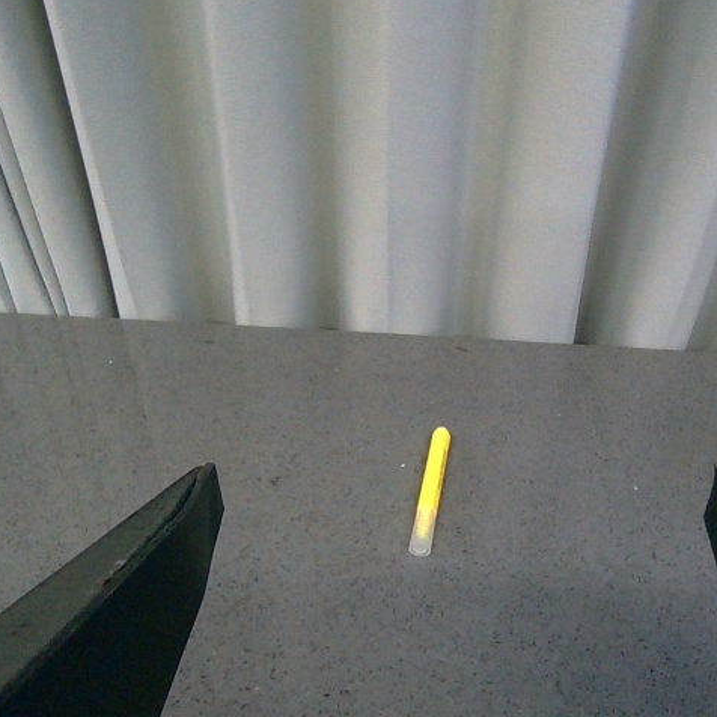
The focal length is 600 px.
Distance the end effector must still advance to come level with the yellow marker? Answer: around 23.1 cm
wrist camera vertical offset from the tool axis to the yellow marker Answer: 25.0 cm down
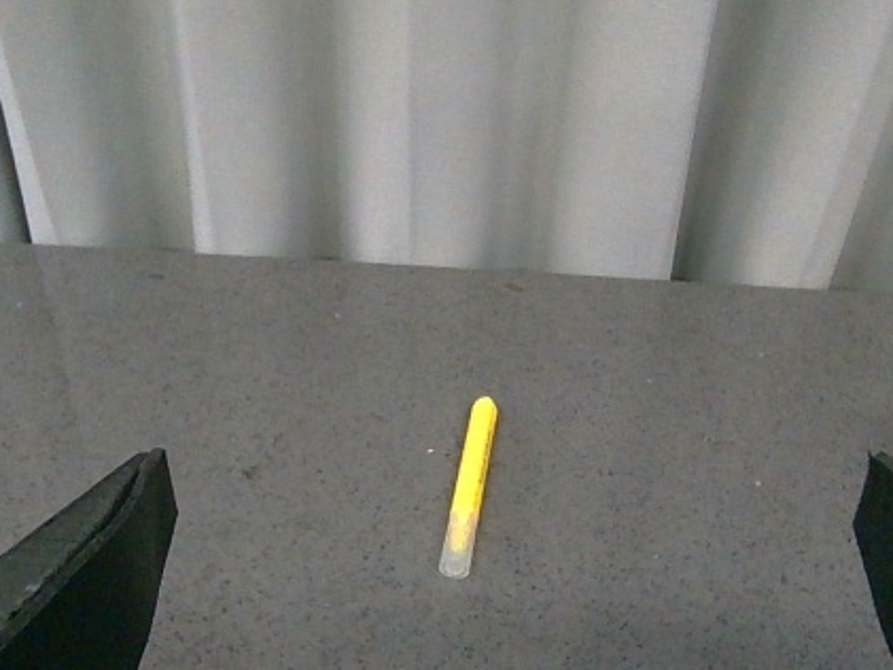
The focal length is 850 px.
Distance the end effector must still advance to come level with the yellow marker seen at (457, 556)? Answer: around 22.9 cm
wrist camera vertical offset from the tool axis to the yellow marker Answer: 25.1 cm down
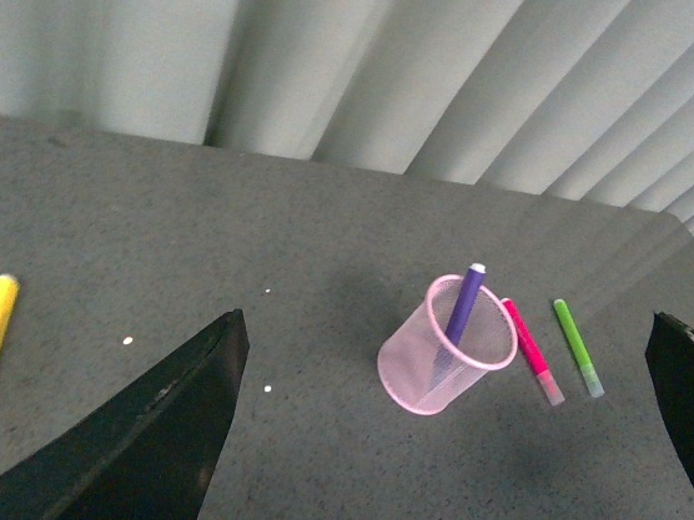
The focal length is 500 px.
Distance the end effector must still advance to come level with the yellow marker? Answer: around 18.6 cm
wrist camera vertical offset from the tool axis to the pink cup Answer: 23.2 cm down
